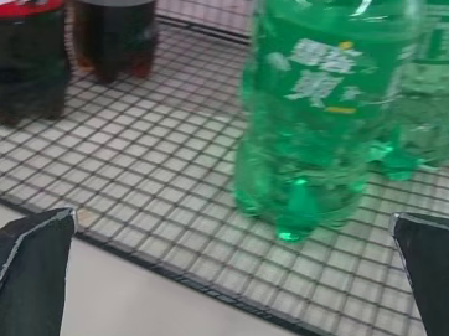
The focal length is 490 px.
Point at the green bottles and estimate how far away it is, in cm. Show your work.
Position in the image: (335, 83)
Edge pixels: (252, 44), (407, 65)
Span in pixels = √((407 - 252)² + (65 - 44)²) = 156 px
Physical span ≈ 6.0 cm
Distance from the camera = focal length · physical span / span in pixels = 490 · 6.0 / 156 = 18.8 cm
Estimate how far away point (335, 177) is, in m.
0.215
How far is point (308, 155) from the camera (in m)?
0.208
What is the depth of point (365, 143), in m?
0.205
